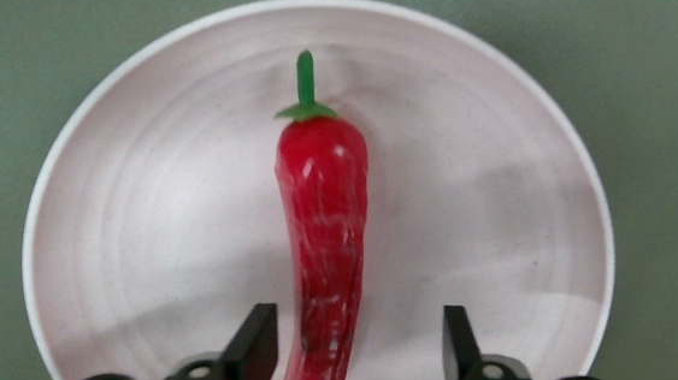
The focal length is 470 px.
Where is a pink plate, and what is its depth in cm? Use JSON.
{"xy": [505, 220], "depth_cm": 16.9}
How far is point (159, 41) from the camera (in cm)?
13.5
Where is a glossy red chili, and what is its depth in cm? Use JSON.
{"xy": [322, 232], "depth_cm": 14.8}
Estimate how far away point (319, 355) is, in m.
0.159
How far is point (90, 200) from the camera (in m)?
0.155
